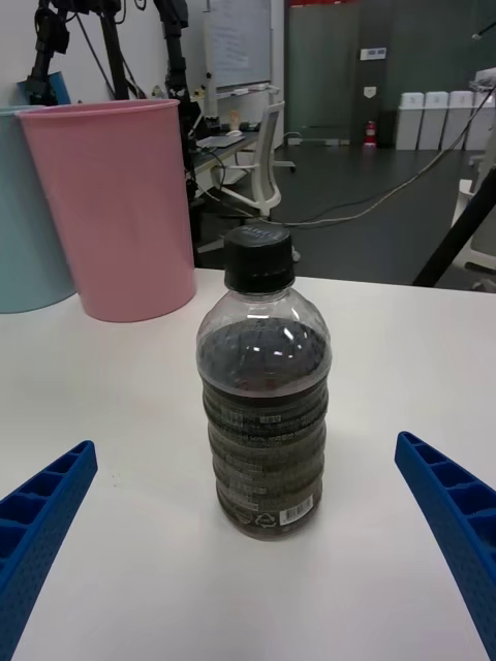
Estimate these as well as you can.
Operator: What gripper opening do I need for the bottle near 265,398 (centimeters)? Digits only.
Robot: 6.1
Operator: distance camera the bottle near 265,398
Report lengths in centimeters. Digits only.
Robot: 18.3
